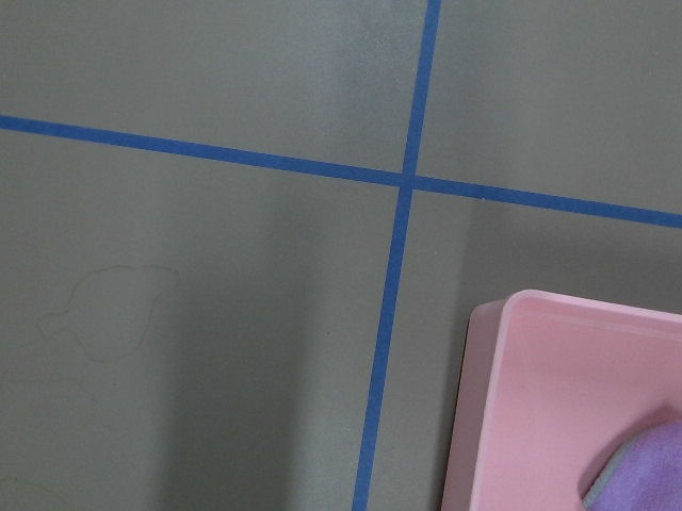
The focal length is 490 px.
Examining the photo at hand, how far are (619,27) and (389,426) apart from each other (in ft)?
1.122

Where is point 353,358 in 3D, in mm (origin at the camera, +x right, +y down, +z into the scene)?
(8, 75, 354)

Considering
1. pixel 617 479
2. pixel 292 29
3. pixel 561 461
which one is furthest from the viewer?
pixel 292 29

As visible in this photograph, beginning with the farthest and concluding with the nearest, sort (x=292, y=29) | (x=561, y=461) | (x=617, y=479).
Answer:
(x=292, y=29) > (x=561, y=461) > (x=617, y=479)

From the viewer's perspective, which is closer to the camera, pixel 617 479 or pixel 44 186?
pixel 617 479

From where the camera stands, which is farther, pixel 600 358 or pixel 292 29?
pixel 292 29

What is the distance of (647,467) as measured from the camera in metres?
0.320

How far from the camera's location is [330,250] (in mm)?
360

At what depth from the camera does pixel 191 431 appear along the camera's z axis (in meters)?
0.353

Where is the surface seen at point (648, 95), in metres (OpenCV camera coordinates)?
(0.227, -0.118, 0.364)

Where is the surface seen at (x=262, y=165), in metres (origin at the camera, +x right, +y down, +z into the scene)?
(-0.059, -0.066, 0.365)

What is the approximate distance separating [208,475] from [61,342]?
0.473 feet

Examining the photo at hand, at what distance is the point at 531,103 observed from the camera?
1.199ft

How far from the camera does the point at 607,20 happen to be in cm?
36.9

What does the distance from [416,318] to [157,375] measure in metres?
0.191

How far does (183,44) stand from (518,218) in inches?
11.12

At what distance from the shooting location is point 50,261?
0.363 m

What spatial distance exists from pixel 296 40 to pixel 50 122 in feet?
0.642

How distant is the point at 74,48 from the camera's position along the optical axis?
0.374 metres

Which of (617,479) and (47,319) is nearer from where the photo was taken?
(617,479)

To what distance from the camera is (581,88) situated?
366mm

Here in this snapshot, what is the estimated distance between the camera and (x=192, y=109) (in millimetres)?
369

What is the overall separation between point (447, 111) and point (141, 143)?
9.02 inches
